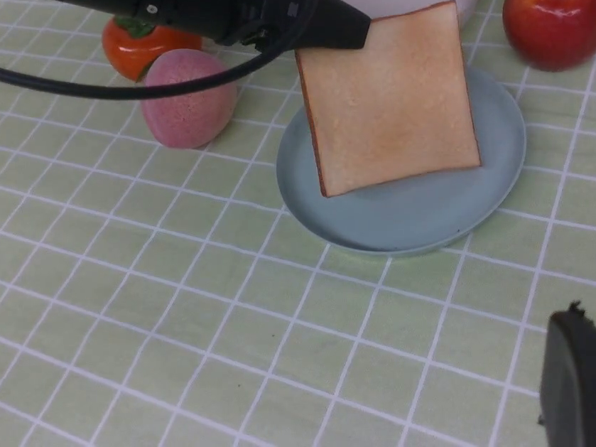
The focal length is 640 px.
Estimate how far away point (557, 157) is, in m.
0.457
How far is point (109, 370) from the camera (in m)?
0.453
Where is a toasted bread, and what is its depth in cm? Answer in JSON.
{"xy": [386, 94], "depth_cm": 43.1}
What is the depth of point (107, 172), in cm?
57.2
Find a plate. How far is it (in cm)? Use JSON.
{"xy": [405, 217], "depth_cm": 45.8}
